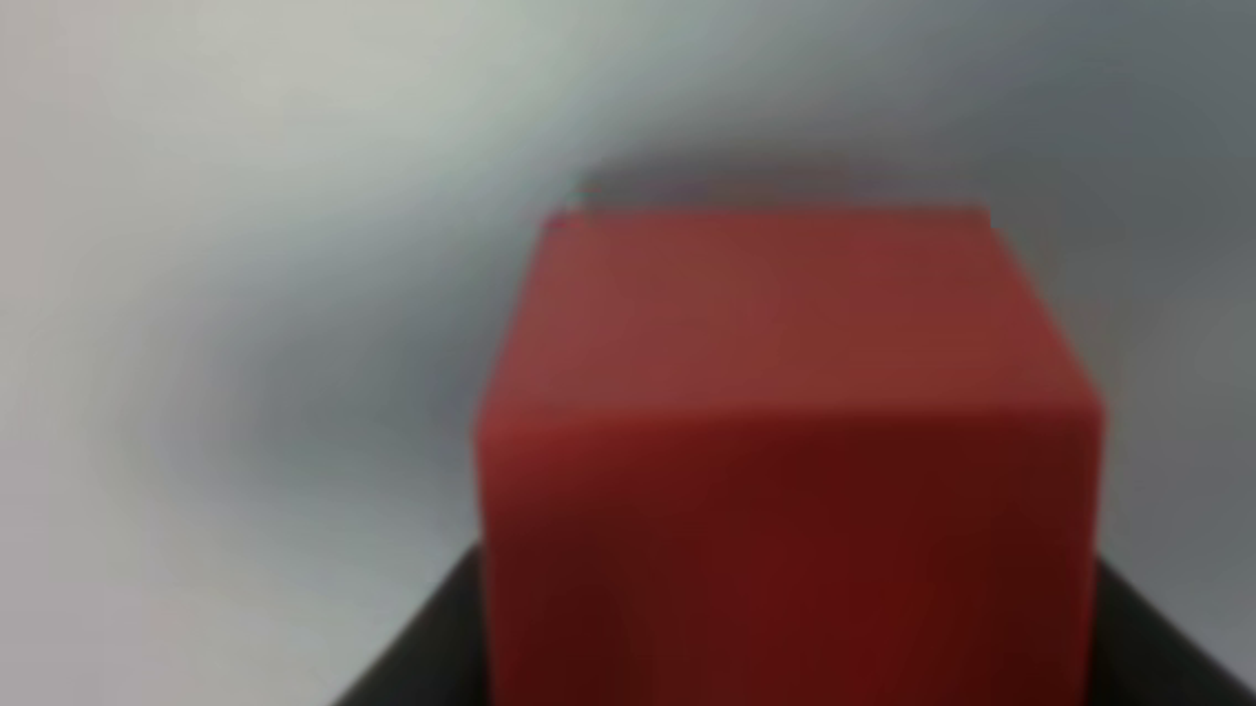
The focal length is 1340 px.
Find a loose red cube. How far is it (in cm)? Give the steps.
Location: (786, 488)
Opposite edges: (480, 500), (1095, 500)
Apparent span = 1095 − 480 = 615 px
Actual span ≈ 4.3 cm
Depth = focal length × actual span ÷ apparent span = 1340 × 4.3 ÷ 615 = 9.4 cm
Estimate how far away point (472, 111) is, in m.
0.12
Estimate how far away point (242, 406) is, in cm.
13.0
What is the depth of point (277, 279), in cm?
12.6
